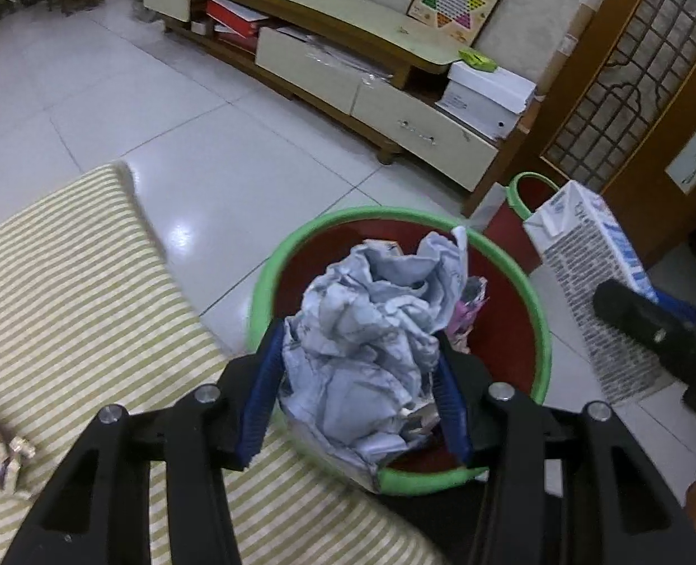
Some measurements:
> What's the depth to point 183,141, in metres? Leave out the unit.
0.946
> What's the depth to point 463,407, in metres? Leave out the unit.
0.079
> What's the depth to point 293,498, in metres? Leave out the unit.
0.189
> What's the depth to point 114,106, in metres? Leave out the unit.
0.955
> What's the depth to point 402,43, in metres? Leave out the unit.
0.814
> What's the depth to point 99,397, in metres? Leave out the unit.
0.183
